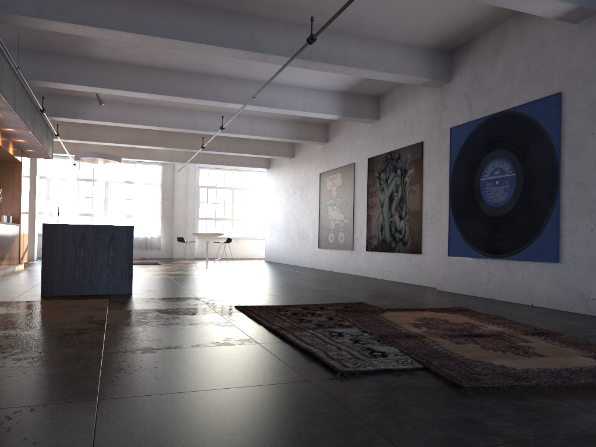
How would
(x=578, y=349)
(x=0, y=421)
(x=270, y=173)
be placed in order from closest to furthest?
(x=0, y=421) → (x=578, y=349) → (x=270, y=173)

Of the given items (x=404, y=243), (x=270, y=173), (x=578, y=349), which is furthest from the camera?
(x=270, y=173)

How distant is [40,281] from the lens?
8.98 meters

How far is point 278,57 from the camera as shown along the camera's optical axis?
7.53 m

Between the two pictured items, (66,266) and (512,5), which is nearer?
(512,5)

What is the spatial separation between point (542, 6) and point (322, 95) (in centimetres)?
564

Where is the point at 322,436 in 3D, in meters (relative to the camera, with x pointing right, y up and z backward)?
(0.01, -0.82, -2.11)

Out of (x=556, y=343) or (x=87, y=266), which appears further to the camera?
(x=87, y=266)

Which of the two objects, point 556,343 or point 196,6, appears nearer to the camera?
point 556,343

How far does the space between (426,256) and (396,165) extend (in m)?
2.17

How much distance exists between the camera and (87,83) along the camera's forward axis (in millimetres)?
9167

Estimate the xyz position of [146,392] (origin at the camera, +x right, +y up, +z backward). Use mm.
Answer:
(-894, -813, -2656)

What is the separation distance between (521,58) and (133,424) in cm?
680

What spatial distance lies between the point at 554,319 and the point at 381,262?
5.69m

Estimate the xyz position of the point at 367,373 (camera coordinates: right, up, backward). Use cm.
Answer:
(29, -84, -311)

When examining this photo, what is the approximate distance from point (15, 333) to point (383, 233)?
7862 millimetres

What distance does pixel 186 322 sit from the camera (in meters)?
4.88

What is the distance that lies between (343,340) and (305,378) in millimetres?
1107

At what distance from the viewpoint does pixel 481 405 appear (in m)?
2.55

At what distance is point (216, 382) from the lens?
9.43 feet

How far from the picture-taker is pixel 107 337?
4101mm

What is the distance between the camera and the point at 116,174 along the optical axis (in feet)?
65.5

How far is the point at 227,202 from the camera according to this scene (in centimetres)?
2183
